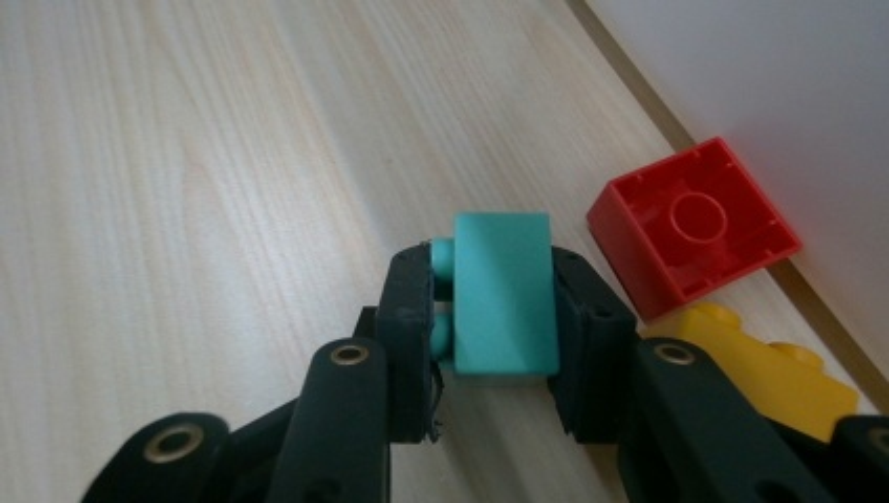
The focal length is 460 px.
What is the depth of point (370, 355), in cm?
6.8
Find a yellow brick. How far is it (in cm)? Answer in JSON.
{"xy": [766, 378], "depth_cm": 6.8}
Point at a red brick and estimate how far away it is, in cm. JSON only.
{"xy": [692, 223], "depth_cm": 10.7}
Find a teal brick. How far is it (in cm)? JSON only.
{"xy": [506, 315], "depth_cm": 8.3}
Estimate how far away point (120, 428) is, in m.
0.108
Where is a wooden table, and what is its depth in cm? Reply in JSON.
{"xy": [210, 179], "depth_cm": 13.1}
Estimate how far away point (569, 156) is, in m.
0.134
